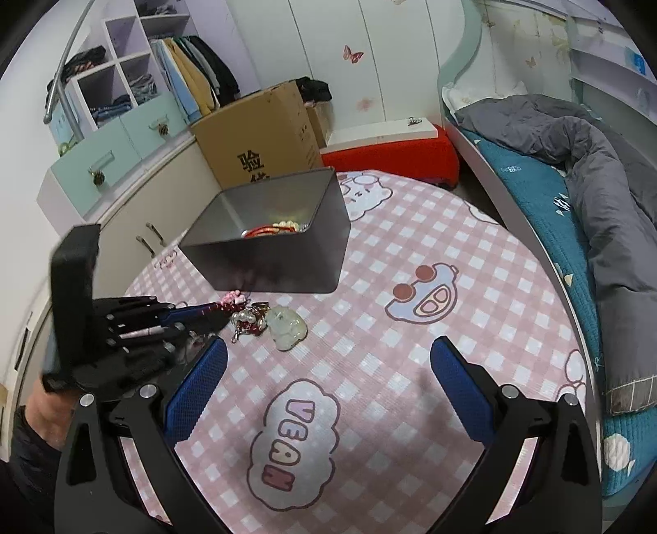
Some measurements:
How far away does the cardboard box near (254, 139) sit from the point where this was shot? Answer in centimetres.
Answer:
92.5 centimetres
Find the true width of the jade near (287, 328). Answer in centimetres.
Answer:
2.9 centimetres
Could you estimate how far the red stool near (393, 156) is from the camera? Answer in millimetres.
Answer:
1252 millimetres
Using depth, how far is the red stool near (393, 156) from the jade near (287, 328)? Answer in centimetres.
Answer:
130.1 centimetres
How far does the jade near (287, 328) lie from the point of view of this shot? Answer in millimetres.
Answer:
196 millimetres
